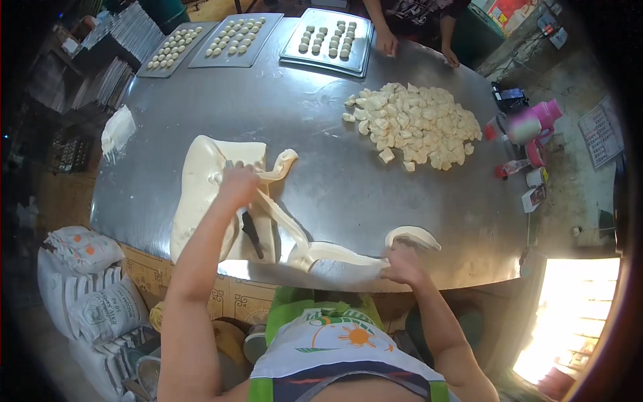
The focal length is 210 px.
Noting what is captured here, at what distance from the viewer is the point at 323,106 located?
654 millimetres

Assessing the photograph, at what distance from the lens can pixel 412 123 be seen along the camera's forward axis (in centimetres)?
58.5

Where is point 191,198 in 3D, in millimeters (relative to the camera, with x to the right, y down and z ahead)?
(-360, -16, 520)

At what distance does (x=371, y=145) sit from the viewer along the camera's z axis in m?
0.648

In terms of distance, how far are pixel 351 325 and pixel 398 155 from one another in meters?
0.549

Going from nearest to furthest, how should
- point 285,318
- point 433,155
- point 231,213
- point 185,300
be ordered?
1. point 185,300
2. point 231,213
3. point 285,318
4. point 433,155

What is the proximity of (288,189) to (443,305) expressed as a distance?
0.532 meters

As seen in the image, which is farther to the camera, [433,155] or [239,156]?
[433,155]

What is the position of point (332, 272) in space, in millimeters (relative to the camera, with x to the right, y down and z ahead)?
(51, 206, 594)

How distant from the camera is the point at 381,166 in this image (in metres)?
0.644

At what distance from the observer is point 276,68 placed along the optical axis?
26.04 inches

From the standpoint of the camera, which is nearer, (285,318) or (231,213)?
(231,213)

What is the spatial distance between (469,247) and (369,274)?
0.444m

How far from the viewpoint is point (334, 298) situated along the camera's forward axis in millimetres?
670

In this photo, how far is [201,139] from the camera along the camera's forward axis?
1.791ft

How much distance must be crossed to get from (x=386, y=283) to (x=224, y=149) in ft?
2.134

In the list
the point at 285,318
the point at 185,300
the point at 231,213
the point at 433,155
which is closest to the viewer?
the point at 185,300

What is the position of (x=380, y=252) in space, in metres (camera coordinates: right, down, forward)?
(0.201, 0.149, 0.606)

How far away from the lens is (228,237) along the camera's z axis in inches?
20.94

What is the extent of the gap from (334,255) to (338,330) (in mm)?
268

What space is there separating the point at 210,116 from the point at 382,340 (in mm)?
820

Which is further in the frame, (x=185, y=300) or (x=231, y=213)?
(x=231, y=213)

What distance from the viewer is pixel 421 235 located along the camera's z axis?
1.984 feet
